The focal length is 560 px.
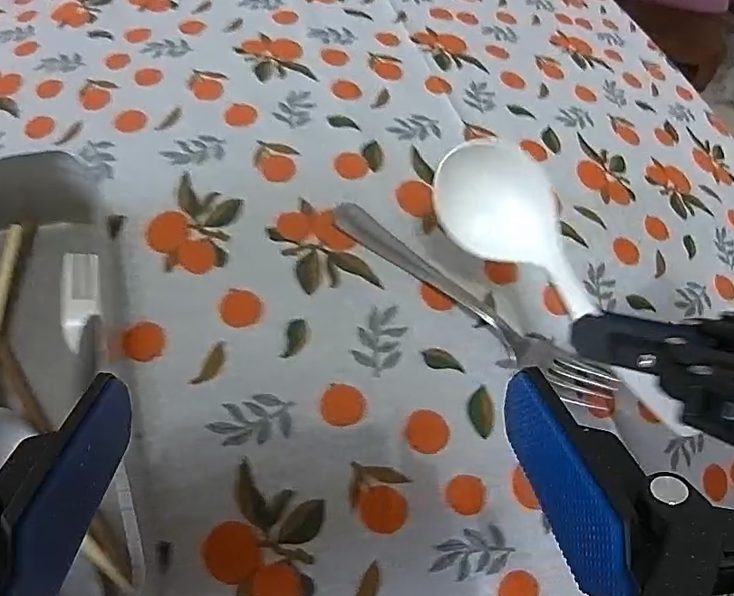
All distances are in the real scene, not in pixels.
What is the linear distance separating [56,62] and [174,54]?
9.0 centimetres

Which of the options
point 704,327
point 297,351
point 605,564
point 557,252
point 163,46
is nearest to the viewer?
point 605,564

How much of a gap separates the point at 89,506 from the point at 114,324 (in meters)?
0.165

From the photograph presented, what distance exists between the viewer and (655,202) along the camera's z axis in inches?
14.20

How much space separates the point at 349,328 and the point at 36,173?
0.172m

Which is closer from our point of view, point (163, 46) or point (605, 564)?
point (605, 564)

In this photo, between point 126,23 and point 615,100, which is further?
point 615,100

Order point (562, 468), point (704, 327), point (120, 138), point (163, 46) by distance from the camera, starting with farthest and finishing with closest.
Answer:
point (163, 46), point (120, 138), point (704, 327), point (562, 468)

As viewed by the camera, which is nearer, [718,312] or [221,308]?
[221,308]

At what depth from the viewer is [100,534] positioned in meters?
0.195

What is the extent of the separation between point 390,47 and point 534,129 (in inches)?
4.96

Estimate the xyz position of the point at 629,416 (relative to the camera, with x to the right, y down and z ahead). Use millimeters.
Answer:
(141, 66, 272)

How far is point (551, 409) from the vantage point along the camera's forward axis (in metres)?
0.109

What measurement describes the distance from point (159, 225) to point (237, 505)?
15.1cm

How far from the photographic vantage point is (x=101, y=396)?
4.26 inches

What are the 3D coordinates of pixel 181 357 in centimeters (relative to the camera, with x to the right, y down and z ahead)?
(-8.5, 2.9, 24.6)

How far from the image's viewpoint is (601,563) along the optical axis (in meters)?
0.078

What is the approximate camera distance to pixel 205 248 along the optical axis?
27.7cm

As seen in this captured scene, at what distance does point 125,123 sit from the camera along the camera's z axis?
0.310m

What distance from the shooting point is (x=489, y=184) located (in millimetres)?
254

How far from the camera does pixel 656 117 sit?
16.47 inches

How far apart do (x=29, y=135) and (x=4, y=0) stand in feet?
0.655

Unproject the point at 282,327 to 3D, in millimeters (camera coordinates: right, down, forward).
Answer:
(-40, 14, 264)
